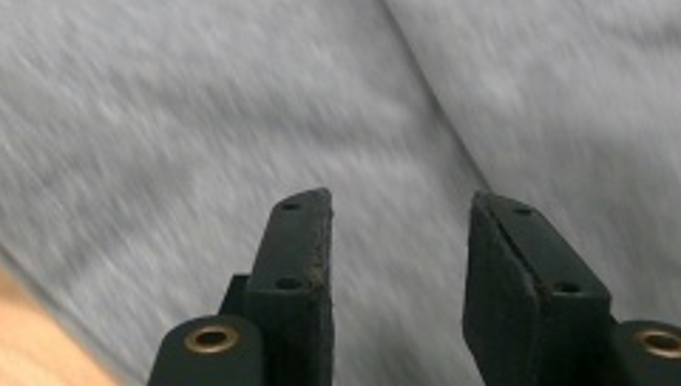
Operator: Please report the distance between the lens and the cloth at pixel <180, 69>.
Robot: 0.169 metres from the camera.
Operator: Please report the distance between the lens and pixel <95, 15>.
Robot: 0.179 metres from the camera.
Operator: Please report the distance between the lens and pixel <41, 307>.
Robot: 0.135 metres from the camera.
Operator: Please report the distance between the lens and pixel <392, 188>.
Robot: 0.149 metres from the camera.
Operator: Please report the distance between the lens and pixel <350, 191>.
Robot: 0.149 metres from the camera.
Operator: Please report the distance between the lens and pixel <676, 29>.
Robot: 0.176 metres from the camera.
